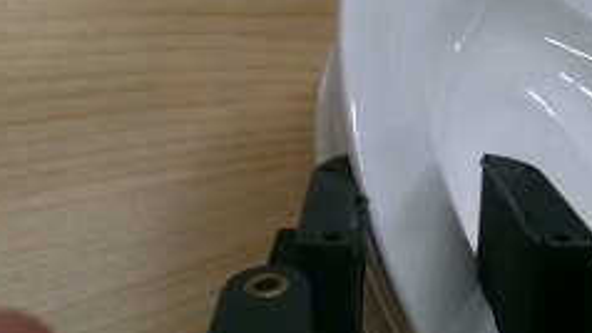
### what depth is the spot at column 98, row 18 at
Answer in inches.
6.8 in

### What distance is there between the spot at column 523, row 132 and the spot at column 98, row 18 in inches?
5.7 in

### Which sits closer to the camera, the spot at column 409, row 212 or the spot at column 155, row 38, in this frame?
The spot at column 409, row 212

### What's the z-distance of the spot at column 307, row 309 from the camera in inches?
2.6 in

### Quick one: depth of the spot at column 483, row 58 in inches?
7.1 in

